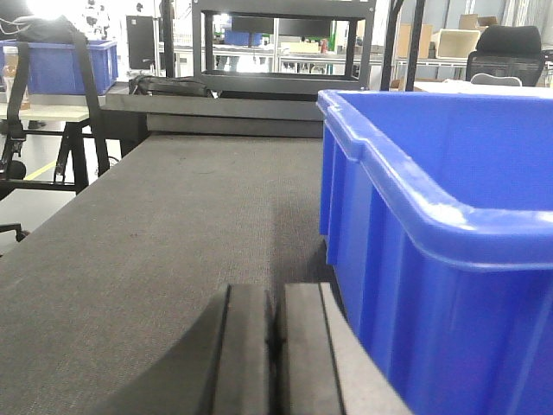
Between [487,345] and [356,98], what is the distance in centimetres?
32.5

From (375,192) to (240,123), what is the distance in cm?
78.2

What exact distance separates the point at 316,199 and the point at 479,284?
48.2 cm

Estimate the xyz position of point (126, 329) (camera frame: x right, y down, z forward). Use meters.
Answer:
(-0.116, 0.117, 0.358)

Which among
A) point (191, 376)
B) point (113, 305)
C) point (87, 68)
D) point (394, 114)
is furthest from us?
point (87, 68)

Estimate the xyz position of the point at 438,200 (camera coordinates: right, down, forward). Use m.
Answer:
(0.071, 0.005, 0.177)

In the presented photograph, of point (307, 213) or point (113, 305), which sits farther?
point (307, 213)

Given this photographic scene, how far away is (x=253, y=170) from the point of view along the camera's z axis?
786 millimetres

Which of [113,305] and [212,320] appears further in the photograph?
[113,305]

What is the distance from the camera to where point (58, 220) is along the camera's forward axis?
55.9 centimetres

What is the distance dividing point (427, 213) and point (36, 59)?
149.6cm

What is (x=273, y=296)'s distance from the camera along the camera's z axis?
1.294ft

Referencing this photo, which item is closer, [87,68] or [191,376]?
[191,376]

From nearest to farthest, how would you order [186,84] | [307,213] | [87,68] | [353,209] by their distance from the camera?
1. [353,209]
2. [307,213]
3. [87,68]
4. [186,84]

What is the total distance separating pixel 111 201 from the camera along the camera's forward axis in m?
0.629

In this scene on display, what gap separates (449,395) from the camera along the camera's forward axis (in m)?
0.192

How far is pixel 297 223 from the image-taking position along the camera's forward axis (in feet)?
1.864

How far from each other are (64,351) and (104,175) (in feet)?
1.495

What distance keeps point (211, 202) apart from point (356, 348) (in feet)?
1.840

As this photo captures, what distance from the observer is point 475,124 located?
0.474 m

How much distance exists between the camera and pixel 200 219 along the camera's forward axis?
1.888 ft

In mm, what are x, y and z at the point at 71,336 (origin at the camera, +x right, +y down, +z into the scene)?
(-159, 120, 350)

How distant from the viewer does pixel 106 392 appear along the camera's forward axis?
29.7 cm
